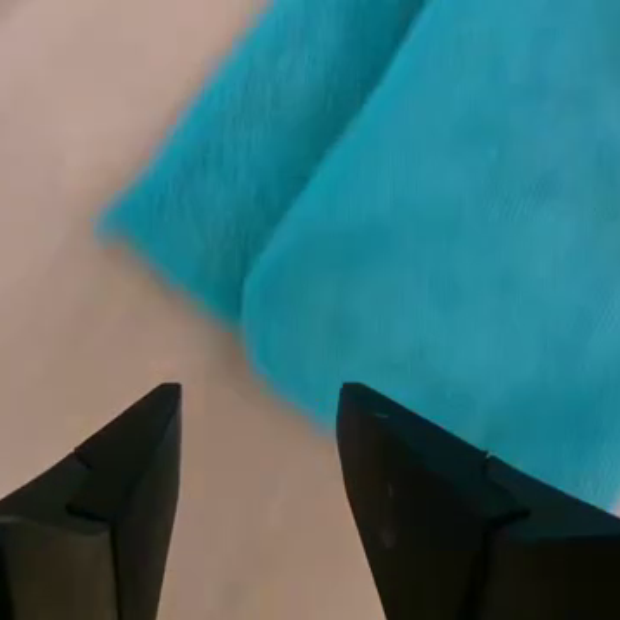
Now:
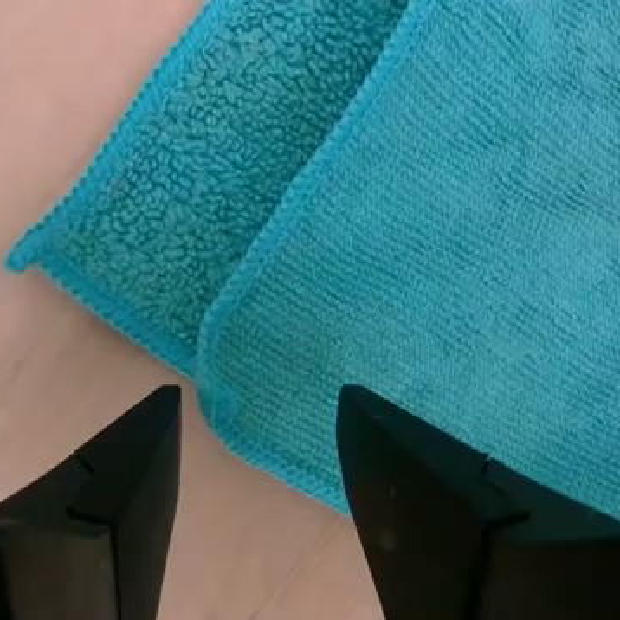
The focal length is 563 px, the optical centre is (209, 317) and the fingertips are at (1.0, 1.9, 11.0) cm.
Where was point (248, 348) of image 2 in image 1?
[281, 305]
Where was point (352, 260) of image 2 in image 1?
[365, 234]
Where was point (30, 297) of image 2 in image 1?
[111, 256]
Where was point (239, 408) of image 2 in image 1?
[274, 354]
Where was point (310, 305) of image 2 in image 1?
[331, 272]
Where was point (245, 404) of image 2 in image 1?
[279, 350]
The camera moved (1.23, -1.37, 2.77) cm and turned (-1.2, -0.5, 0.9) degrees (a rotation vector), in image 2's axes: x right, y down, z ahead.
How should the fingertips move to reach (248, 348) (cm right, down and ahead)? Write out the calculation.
Same point in image 1: (281, 305)
Lens distortion: small
With the camera's turn undone = (281, 305) rotated by (1.2, 0.5, -0.9) degrees = (286, 292)
Shift in y = 292 − 348 = -56 px
Pixels from centre = 292 − 317 = -25 px
Depth = (focal length × move down − pixels from centre × move ahead) / shift = (563 × (-1.37) − (-25) × 2.77) / (-56) = (-771.31 − (-69.25)) / (-56) = -702.06 / (-56) = 12.5 cm
Right of the camera = (x − centre x) × depth / focal length = (248 − 209) × 12.5 / 563 = 0.9 cm
Down from the camera = (y − centre y) × depth / focal length = (348 − 317) × 12.5 / 563 = 0.7 cm
Offset = (right, down, depth) − fingertips = (0.9, 0.7, 12.5) − (1.0, 1.9, 11.0) = (-0.1, -1.2, 1.5) cm
Would closing now pinch that exact spot? no
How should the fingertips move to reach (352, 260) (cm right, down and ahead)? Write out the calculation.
Same point in image 1: (365, 234)
Lens distortion: small
With the camera's turn undone = (365, 234) rotated by (1.2, 0.5, -0.9) degrees = (369, 219)
Shift in y = 219 − 260 = -41 px
Pixels from centre = 219 − 317 = -98 px
Depth = (focal length × move down − pixels from centre × move ahead) / shift = (563 × (-1.37) − (-98) × 2.77) / (-41) = (-771.31 − (-271.46)) / (-41) = -499.85 / (-41) = 12.2 cm
Right of the camera = (x − centre x) × depth / focal length = (352 − 209) × 12.2 / 563 = 3.1 cm
Down from the camera = (y − centre y) × depth / focal length = (260 − 317) × 12.2 / 563 = -1.2 cm
Offset = (right, down, depth) − fingertips = (3.1, -1.2, 12.2) − (1.0, 1.9, 11.0) = (2.1, -3.1, 1.2) cm
Would closing now pinch that exact spot? no
